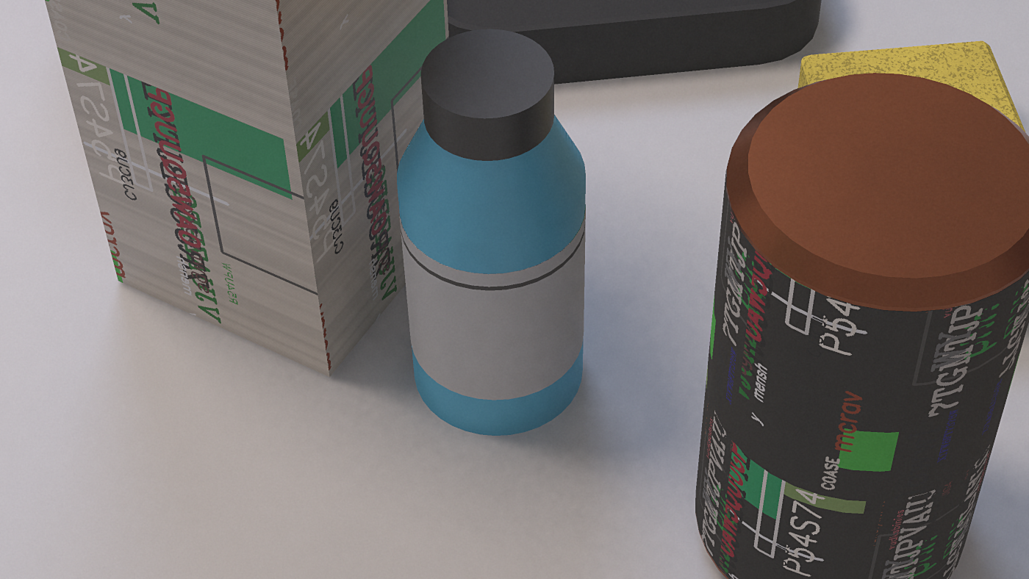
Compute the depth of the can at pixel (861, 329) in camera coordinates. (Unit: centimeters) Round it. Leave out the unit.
36
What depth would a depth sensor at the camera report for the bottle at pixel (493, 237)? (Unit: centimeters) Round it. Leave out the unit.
43
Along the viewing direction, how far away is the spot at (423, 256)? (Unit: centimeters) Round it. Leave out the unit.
44
